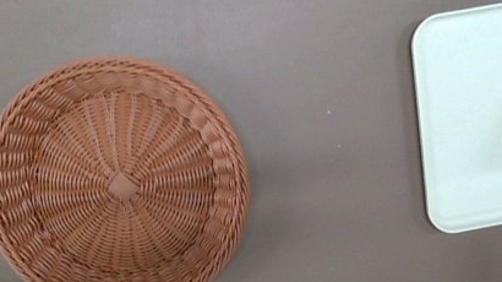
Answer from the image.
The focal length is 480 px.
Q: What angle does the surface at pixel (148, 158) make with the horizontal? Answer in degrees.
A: Approx. 2°
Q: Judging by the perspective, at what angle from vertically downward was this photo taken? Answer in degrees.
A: Approx. 9°
